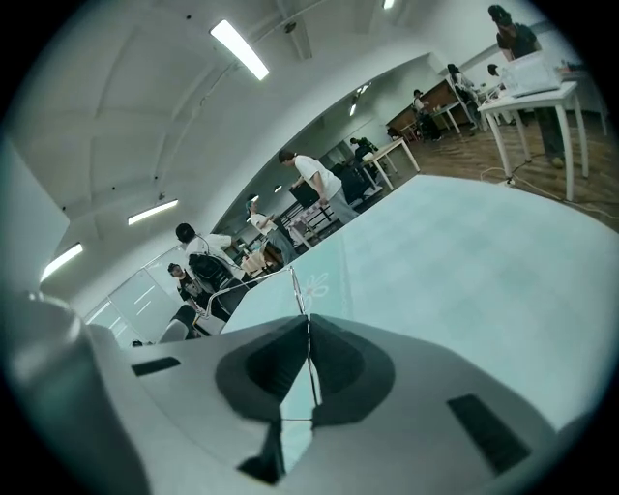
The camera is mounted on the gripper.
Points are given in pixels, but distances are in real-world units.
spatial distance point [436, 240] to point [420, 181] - 37.2 cm
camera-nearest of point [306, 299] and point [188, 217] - Point [306, 299]
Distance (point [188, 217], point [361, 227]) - 523.1 cm
